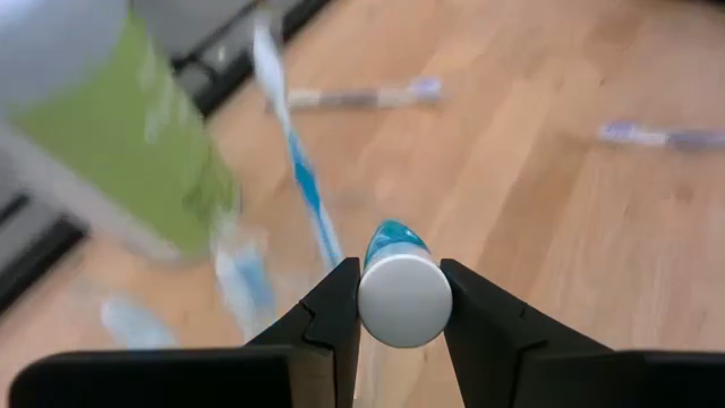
- Please check if the fingers are aligned to the toothbrush at 265,57 within 39 millimeters. (yes/no)
- no
- Distance the end effector must still advance to come level with the toothbrush at 265,57? Tell me briefly.
- Approx. 119 millimeters.
- How far are the fingers' ends from the white cap at 403,292? Answer in a sentence.
- I estimate 24 millimeters.
